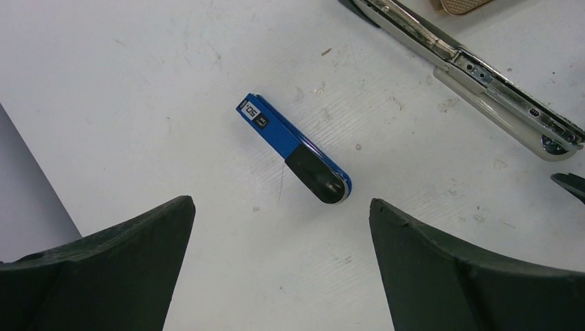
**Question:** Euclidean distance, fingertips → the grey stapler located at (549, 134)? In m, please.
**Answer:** It's 0.281 m.

